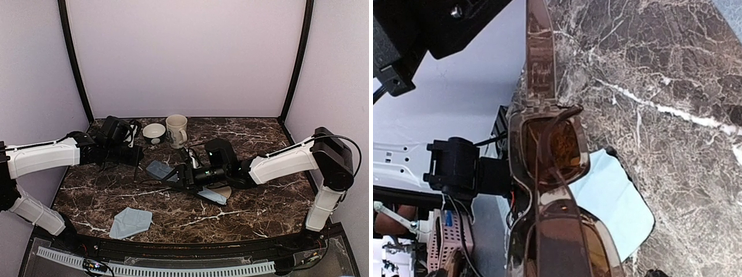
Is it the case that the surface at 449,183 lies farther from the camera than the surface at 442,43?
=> Yes.
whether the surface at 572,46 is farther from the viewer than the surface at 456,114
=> No.
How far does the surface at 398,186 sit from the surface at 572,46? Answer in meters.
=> 0.550 m or so.
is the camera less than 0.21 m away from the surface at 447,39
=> Yes.
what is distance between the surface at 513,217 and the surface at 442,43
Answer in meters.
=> Straight line: 0.367 m.
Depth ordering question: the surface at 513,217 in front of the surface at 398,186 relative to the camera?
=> Yes.
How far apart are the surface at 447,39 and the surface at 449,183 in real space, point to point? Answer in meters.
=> Roughly 0.296 m in a straight line.
